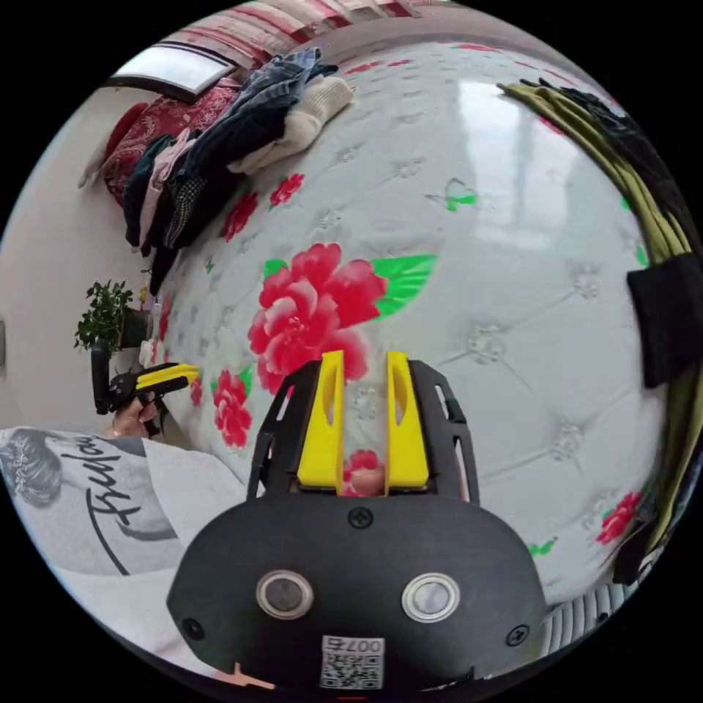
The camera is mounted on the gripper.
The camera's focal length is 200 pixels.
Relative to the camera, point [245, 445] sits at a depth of 26.4 centimetres.
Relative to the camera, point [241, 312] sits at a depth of 28.4 centimetres.
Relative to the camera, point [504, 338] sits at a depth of 12.8 centimetres.
